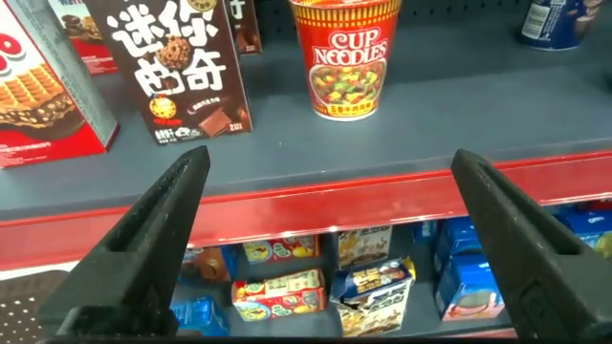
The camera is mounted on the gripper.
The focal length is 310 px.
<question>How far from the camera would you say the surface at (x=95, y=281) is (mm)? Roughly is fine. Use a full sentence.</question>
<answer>Along the camera's viewing axis, the surface at (x=95, y=281) is 67 millimetres out.</answer>
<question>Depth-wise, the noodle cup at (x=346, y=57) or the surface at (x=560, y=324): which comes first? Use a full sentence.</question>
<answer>Of the two, the noodle cup at (x=346, y=57) and the surface at (x=560, y=324), the one nearest the camera is the surface at (x=560, y=324).</answer>
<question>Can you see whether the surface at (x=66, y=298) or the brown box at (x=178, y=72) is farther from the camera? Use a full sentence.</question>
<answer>Between the surface at (x=66, y=298) and the brown box at (x=178, y=72), the more distant from the lens is the brown box at (x=178, y=72).</answer>
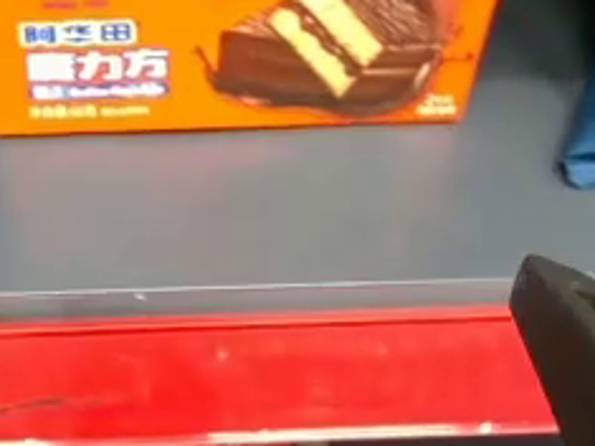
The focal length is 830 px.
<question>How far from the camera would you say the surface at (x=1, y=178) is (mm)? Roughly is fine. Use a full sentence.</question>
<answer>Along the camera's viewing axis, the surface at (x=1, y=178) is 279 millimetres out.</answer>
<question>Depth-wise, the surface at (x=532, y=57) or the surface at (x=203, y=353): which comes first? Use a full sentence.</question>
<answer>Of the two, the surface at (x=532, y=57) and the surface at (x=203, y=353), the one nearest the camera is the surface at (x=203, y=353).</answer>
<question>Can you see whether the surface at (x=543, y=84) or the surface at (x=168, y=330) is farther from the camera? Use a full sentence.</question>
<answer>Between the surface at (x=543, y=84) and the surface at (x=168, y=330), the more distant from the lens is the surface at (x=543, y=84).</answer>
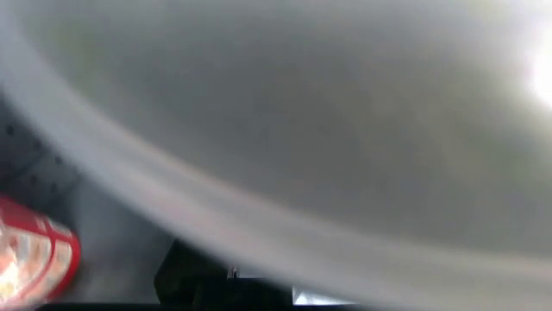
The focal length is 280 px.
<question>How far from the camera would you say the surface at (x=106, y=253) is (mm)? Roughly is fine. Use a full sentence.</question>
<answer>Along the camera's viewing axis, the surface at (x=106, y=253) is 240 millimetres out.</answer>
